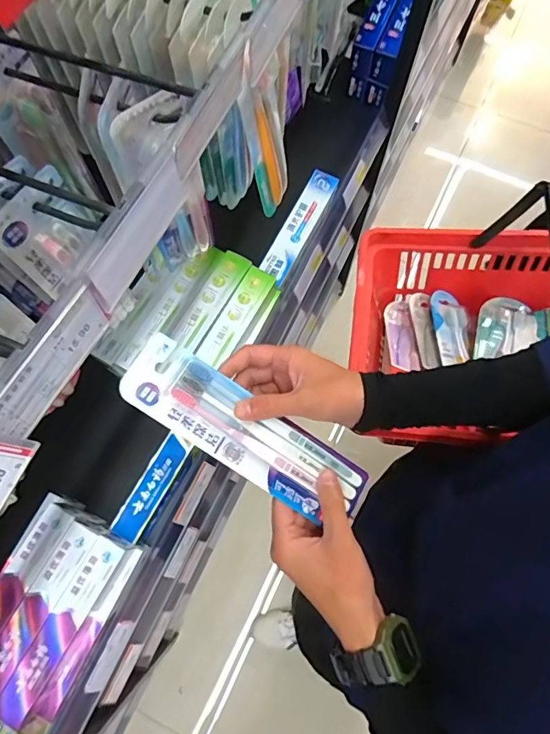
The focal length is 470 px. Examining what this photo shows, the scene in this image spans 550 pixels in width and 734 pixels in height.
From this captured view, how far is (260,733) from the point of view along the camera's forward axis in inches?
52.02

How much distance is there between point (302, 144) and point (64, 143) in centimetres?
61.7

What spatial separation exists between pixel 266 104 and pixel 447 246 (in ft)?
1.044

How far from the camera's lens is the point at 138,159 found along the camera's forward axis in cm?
36.8

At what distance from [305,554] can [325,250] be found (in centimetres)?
59.2

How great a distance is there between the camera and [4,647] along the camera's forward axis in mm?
547

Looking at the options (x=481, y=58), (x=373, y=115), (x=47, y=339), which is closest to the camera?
(x=47, y=339)

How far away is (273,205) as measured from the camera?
0.559 m

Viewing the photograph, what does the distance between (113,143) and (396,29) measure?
707mm

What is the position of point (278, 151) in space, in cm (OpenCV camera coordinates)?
(0.4, -23.9, 51.6)

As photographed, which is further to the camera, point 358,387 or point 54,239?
point 358,387

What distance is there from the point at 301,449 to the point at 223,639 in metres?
1.207

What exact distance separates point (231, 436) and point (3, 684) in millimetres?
426

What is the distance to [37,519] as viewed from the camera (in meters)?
0.615

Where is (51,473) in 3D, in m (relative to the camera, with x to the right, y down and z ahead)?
(-0.367, 0.175, 0.770)

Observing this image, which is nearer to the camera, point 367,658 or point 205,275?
point 367,658

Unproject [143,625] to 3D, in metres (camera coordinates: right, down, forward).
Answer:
(-0.279, 0.547, 1.005)

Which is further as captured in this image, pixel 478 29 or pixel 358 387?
pixel 478 29

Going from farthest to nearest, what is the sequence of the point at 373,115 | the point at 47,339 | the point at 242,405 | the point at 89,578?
the point at 373,115 → the point at 89,578 → the point at 242,405 → the point at 47,339

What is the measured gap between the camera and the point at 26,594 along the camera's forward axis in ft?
1.844

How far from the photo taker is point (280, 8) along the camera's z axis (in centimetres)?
33.5

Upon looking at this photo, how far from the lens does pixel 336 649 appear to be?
1.214 ft

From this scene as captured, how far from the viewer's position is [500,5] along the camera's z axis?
1712 millimetres
